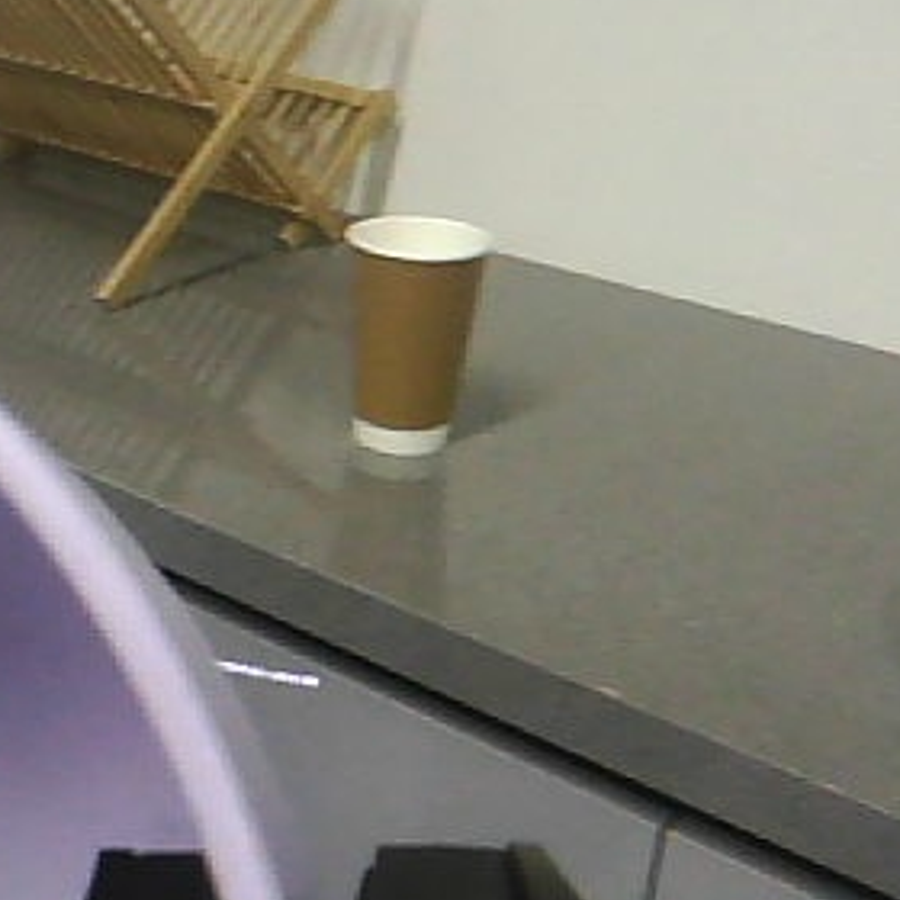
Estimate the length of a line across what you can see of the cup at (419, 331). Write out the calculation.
True span ≈ 14.9 cm
Edge pixels: (419, 216), (419, 454)
Span in pixels = 454 - 216 = 238 px
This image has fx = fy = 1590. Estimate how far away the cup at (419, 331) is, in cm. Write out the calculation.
Distance = focal length * true span / span in pixels = 1590 * 14.9 / 238 = 99.5 cm
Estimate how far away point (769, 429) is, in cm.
107.6
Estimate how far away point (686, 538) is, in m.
0.913
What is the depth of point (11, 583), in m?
0.141
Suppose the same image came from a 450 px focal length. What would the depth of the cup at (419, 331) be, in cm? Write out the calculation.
Distance = focal length * true span / span in pixels = 450 * 14.9 / 238 = 28.2 cm
